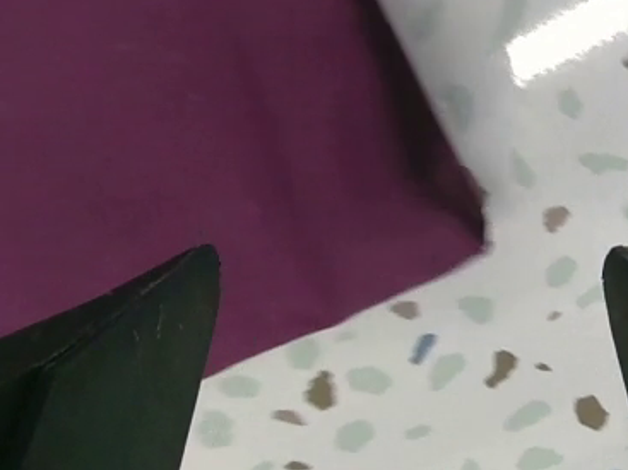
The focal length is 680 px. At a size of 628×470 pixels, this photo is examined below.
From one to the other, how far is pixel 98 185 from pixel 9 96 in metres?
0.04

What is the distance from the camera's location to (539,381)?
0.889 ft

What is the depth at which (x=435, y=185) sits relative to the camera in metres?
0.23

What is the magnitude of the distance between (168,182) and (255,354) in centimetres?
7.6

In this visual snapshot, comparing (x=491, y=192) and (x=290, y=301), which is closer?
(x=491, y=192)

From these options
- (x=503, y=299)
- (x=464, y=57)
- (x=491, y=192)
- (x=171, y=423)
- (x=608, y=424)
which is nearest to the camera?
(x=171, y=423)

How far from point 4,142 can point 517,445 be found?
0.23 m

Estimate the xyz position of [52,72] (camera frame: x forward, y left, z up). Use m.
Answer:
(0.225, 0.083, 0.052)

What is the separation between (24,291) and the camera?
0.878 ft

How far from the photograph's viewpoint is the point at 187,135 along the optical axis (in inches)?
9.10

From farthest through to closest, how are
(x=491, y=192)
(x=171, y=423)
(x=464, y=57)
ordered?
1. (x=491, y=192)
2. (x=464, y=57)
3. (x=171, y=423)

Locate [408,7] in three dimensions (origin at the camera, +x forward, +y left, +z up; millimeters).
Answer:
(204, -29, 71)

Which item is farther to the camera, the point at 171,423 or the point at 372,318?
the point at 372,318

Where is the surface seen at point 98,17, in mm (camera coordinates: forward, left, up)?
(215, 66, 67)

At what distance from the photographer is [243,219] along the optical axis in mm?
245

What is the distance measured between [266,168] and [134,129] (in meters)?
0.04

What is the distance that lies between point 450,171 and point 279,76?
6.6 cm

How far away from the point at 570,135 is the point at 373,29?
76 millimetres

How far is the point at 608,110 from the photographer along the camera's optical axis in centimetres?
21.3

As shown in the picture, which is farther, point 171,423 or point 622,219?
point 622,219

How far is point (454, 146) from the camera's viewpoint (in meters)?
0.23

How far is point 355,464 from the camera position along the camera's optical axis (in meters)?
0.30

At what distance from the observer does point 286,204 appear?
0.790ft
